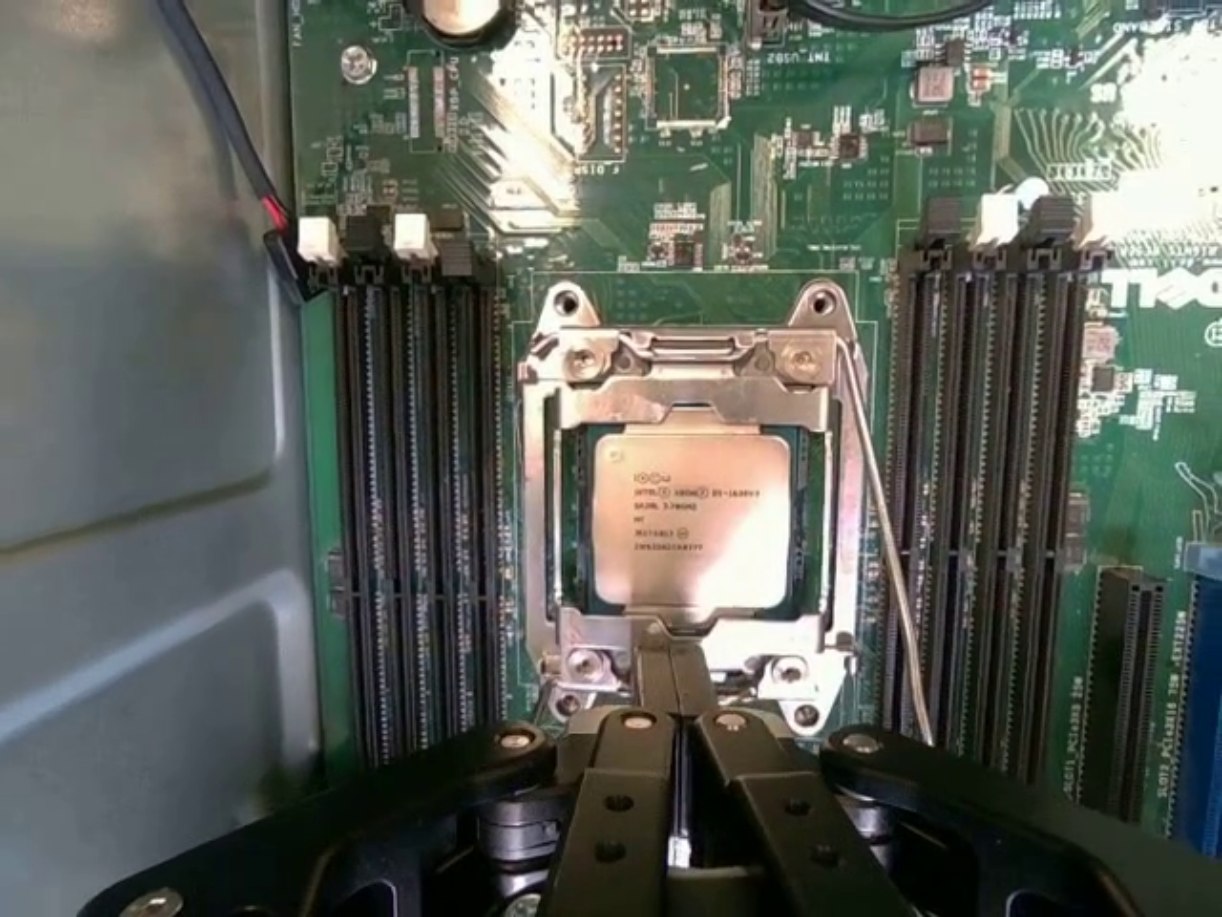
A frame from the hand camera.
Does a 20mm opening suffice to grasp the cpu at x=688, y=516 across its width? nope
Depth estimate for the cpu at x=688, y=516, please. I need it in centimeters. 16.3cm
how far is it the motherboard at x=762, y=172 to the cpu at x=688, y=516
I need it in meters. 0.076m
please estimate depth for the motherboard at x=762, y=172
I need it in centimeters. 16.1cm
